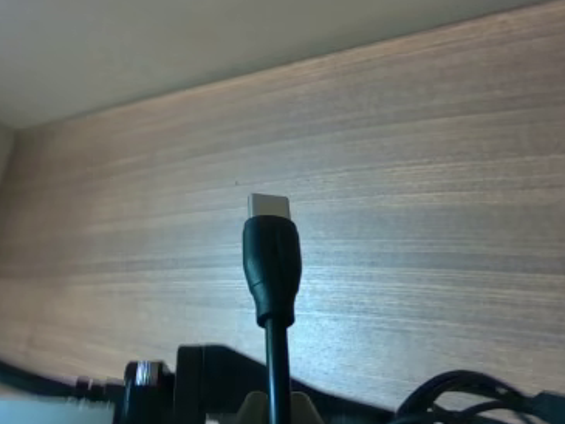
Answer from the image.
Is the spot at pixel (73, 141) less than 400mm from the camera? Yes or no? no
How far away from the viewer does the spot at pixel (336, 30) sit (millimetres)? approx. 528mm
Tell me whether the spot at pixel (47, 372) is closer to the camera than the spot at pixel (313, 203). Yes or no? no
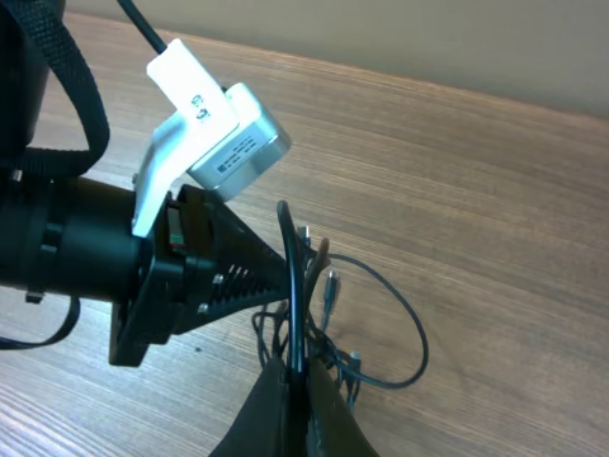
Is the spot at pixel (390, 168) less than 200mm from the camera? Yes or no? no
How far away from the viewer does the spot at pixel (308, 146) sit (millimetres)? approx. 498mm
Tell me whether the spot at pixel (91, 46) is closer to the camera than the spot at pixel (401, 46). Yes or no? no
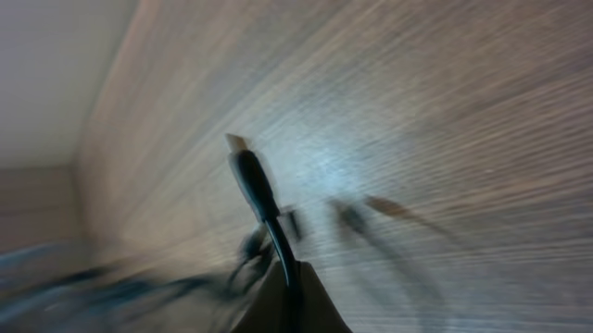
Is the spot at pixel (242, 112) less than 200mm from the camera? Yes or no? no
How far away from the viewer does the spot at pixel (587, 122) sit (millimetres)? approx. 130mm
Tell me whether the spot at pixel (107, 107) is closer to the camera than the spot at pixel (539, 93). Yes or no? no
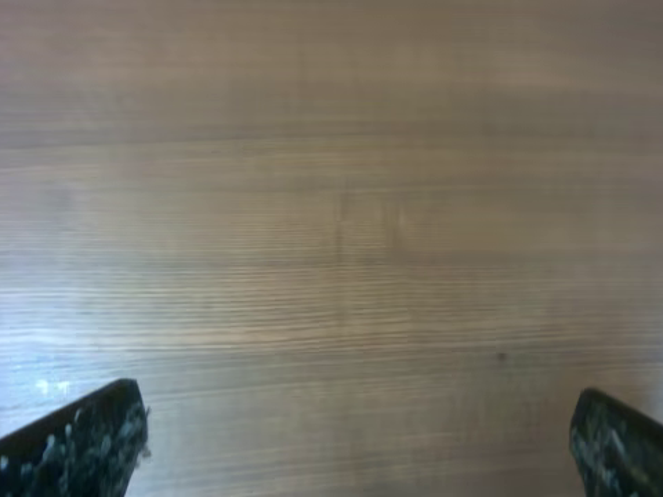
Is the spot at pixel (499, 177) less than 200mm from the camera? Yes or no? no
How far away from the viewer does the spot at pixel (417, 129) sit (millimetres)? approx. 315mm
